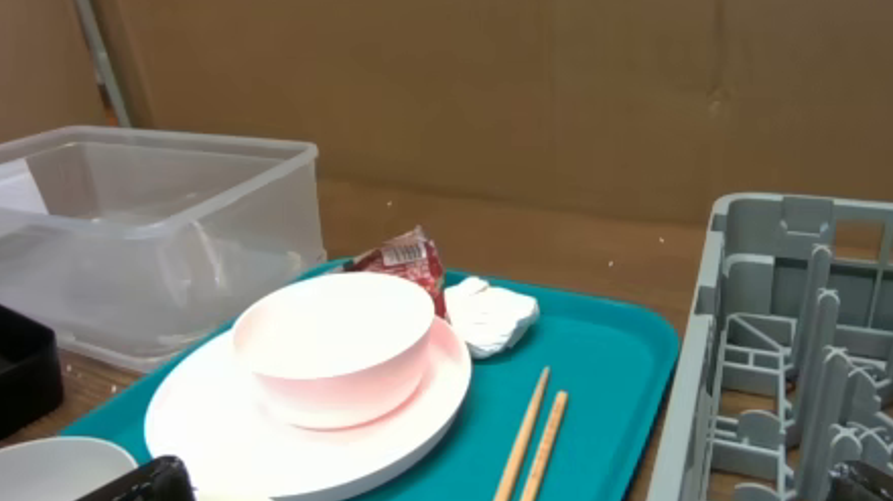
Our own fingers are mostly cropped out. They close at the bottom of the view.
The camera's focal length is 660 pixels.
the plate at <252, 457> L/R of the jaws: left
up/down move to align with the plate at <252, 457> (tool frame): down: 18 centimeters
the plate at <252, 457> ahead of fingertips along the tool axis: 21 centimeters
